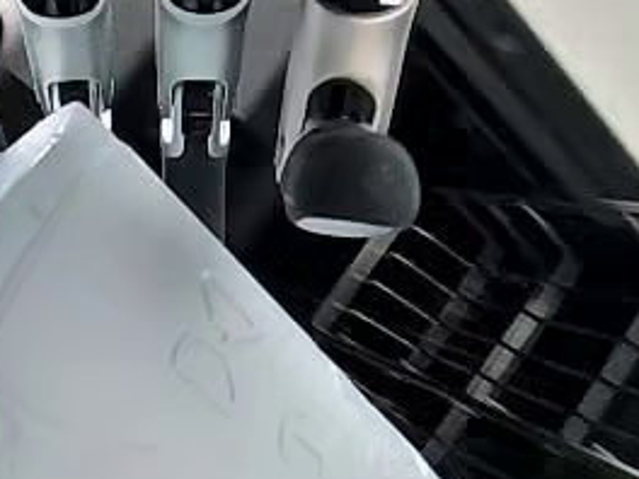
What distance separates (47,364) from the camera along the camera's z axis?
0.101m

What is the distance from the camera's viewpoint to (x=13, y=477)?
9.8cm

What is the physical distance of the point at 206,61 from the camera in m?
0.149

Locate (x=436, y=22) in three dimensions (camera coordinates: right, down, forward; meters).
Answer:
(0.046, -0.090, 0.342)

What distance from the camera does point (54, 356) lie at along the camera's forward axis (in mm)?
102

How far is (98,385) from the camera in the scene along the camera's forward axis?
10.6 cm

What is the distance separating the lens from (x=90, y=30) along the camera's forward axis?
143 mm

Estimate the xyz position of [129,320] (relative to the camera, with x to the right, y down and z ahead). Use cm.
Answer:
(-2.7, 1.2, 10.9)

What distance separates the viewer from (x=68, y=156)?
11.2 centimetres

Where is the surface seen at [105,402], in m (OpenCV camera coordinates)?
(-0.030, 0.024, 0.106)

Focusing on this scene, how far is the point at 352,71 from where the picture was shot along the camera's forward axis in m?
0.138

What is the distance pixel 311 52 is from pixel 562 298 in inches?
12.60

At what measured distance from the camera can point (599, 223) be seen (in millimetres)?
409
